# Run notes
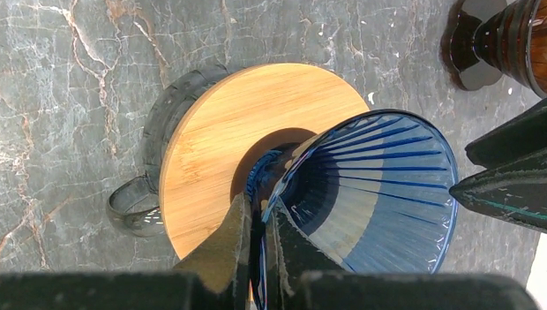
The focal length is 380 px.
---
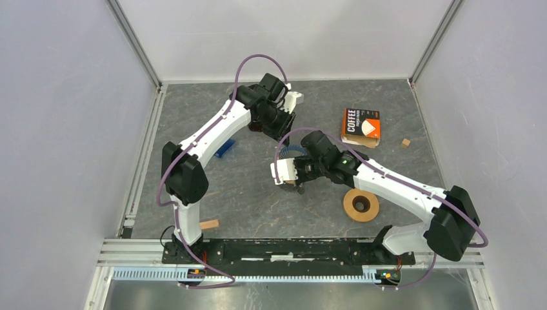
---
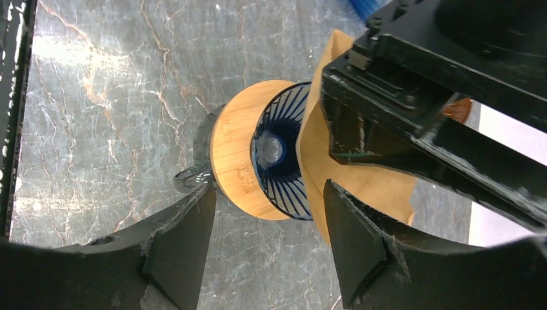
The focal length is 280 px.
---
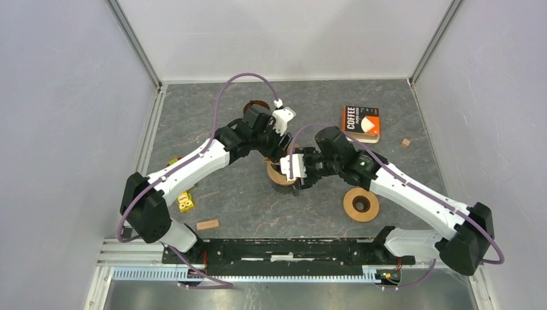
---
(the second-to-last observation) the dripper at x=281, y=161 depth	26.2 cm.
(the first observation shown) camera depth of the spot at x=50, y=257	24.0 cm.
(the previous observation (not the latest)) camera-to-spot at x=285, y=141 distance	25.7 cm.
